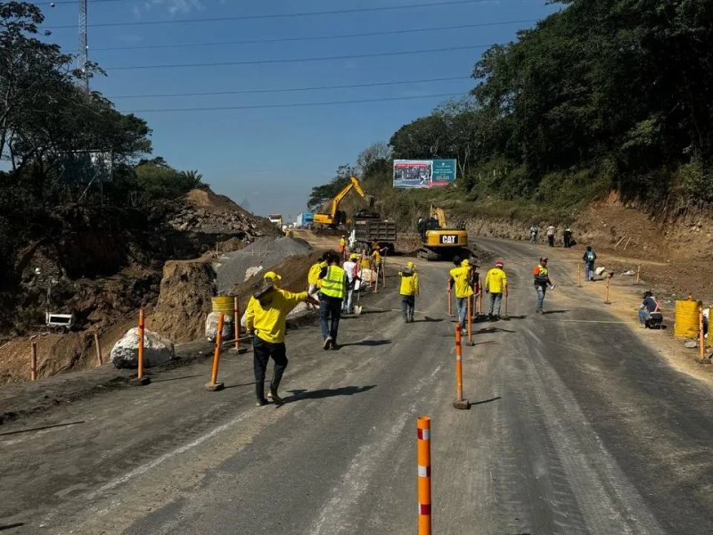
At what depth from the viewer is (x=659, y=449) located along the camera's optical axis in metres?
6.66

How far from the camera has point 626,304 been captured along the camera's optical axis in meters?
20.7

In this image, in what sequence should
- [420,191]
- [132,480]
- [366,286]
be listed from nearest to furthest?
[132,480] → [366,286] → [420,191]

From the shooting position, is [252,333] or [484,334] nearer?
[252,333]

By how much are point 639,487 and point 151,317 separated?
825 inches

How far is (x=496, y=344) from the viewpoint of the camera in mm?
13156

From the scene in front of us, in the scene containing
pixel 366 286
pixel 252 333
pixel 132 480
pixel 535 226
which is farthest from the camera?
pixel 535 226

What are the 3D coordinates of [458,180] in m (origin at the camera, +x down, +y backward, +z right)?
(-10.99, -72.06, 12.91)

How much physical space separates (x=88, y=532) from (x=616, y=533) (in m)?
4.32

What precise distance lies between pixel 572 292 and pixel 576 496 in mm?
19881

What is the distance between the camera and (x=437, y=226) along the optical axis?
35719 millimetres

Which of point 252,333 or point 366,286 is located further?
point 366,286

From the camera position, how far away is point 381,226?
36625 mm

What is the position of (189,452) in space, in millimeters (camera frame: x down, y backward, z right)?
(2082, -6414, -1881)

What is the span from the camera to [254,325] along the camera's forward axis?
817 centimetres

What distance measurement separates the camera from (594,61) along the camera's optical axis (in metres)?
41.1

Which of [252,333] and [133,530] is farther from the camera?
[252,333]

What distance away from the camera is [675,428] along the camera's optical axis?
295 inches

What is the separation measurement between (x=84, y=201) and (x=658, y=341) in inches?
1508

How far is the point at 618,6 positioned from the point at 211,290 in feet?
84.4

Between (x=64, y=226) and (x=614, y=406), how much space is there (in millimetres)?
34671

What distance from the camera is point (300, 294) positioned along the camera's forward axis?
8.52 m

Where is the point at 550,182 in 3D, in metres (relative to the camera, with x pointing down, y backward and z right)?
(-7.40, -49.53, 16.85)
